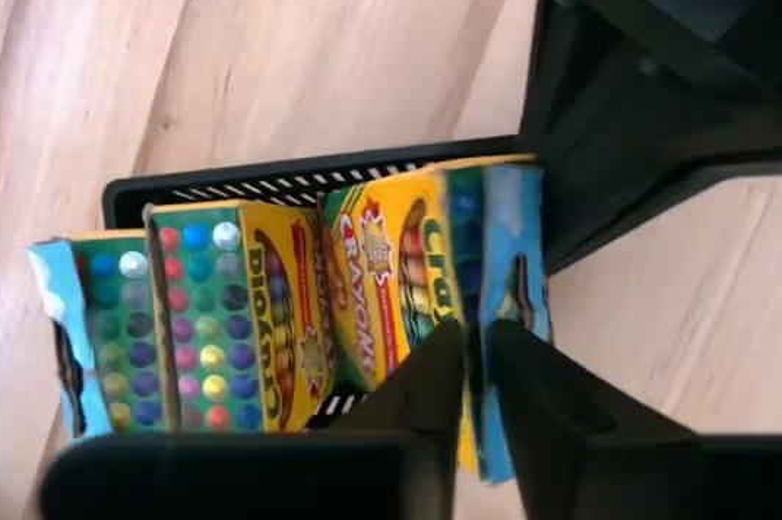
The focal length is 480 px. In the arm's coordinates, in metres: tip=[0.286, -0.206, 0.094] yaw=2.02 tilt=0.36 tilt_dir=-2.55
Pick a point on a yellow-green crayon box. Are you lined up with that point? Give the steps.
Yellow-green crayon box: at (253, 354)
Going straight down, the gripper lands at: (474, 304)
Offset right in the picture ≈ -0.056 m
Offset up in the picture ≈ -0.003 m
Picture right, in the arm's axes = (cos(yaw), sin(yaw)) = (cos(2.02), sin(2.02)) = (-0.434, 0.901)
Picture up, in the arm's axes = (-sin(yaw), cos(yaw)) = (-0.901, -0.434)
Move = offset right × picture right + offset up × picture up = -0.056 × (-0.434, 0.901) + (-0.003) × (-0.901, -0.434) = (0.027, -0.049) m
Goal = tip + move = (0.286, -0.206) + (0.027, -0.049) = (0.313, -0.255) m
Distance to move = √(0.027² + (-0.049)²) = 0.056 m
Lined up (within 0.02 m)? 0.056 ≥ 0.02, so no
